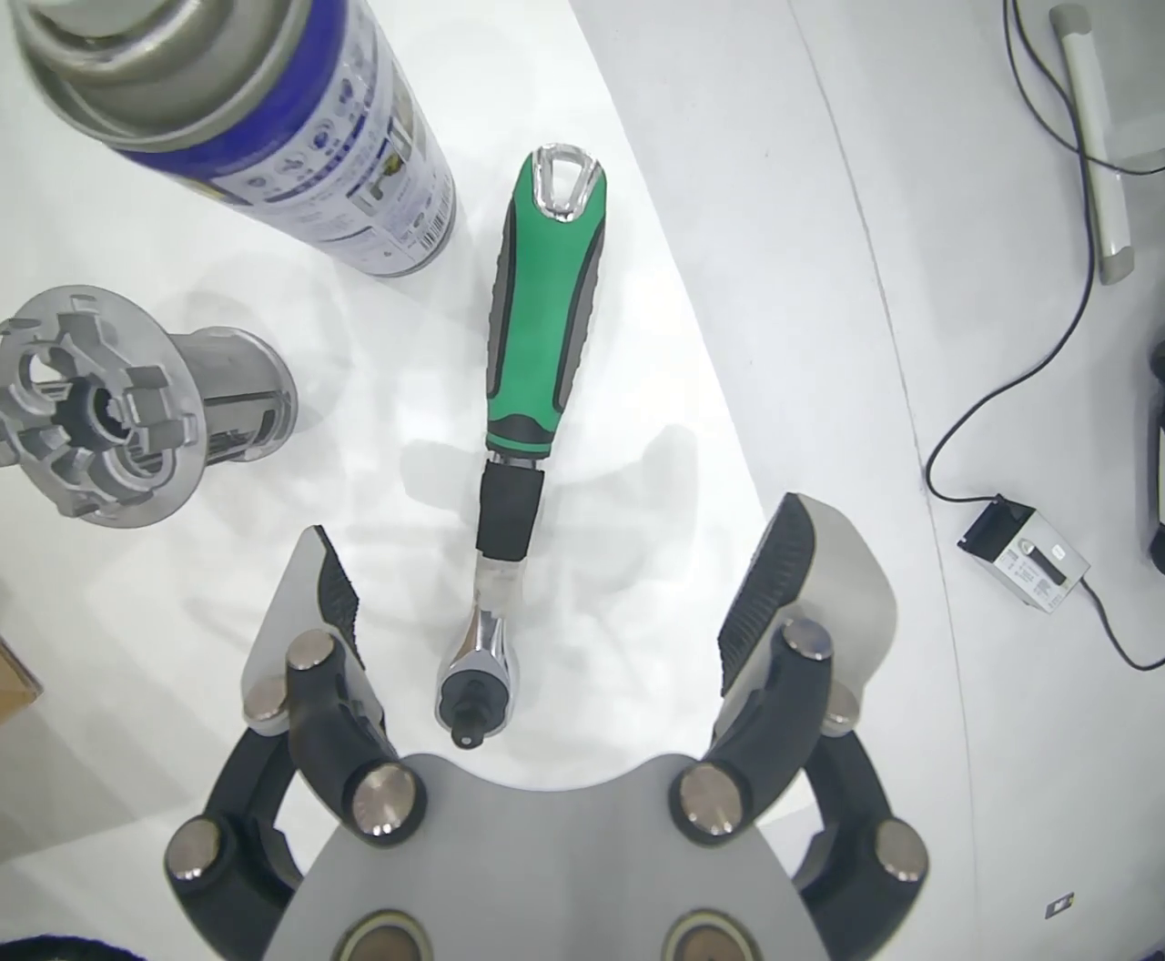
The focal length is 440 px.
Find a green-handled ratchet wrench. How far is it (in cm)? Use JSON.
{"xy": [552, 241], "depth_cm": 12.2}
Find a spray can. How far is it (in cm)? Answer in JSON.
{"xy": [280, 108], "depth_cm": 5.7}
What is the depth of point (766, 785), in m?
0.061
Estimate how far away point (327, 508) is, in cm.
16.5
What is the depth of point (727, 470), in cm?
17.1
